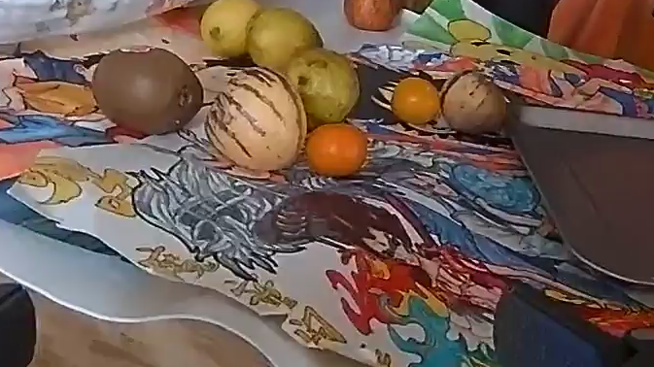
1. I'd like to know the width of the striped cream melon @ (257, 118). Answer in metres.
About 0.053 m.
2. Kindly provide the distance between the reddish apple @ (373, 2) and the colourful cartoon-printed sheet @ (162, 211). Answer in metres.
About 0.582 m.
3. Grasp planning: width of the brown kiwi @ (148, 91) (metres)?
About 0.061 m.
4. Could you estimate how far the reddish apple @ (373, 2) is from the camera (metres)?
About 0.818 m.
